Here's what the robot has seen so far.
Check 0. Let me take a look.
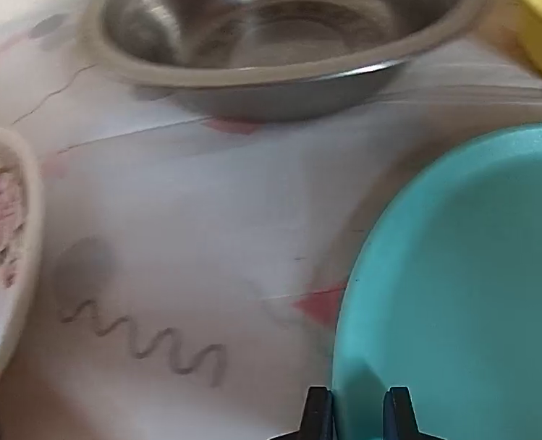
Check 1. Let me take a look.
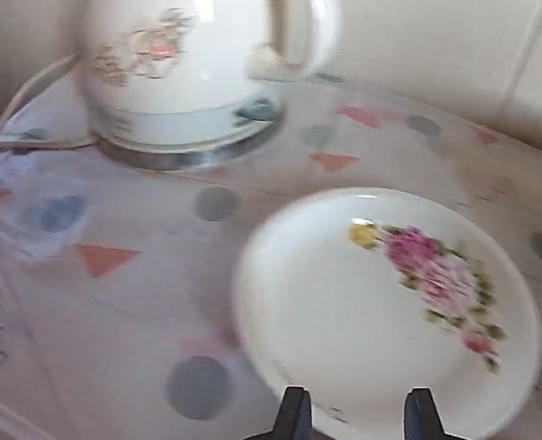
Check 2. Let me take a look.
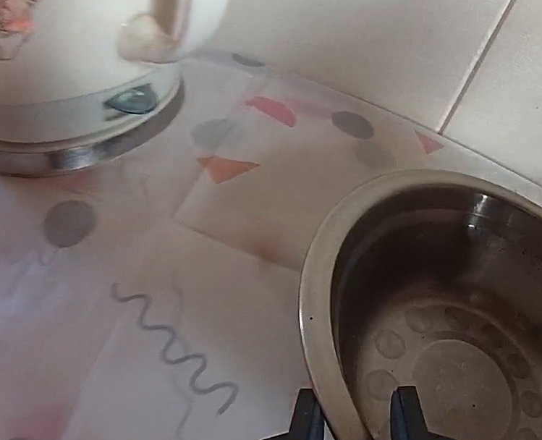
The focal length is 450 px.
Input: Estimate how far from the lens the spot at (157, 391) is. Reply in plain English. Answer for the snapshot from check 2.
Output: Somewhere near 6.1 inches.
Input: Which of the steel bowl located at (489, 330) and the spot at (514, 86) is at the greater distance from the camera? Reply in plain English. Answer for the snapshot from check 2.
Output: The spot at (514, 86) is the farther one.
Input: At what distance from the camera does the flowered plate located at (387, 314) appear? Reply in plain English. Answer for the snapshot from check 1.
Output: That's 8.7 inches.
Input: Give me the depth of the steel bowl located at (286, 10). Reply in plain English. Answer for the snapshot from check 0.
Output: Estimated at 9.0 inches.
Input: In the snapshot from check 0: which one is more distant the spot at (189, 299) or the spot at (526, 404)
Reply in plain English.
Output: It's the spot at (189, 299).
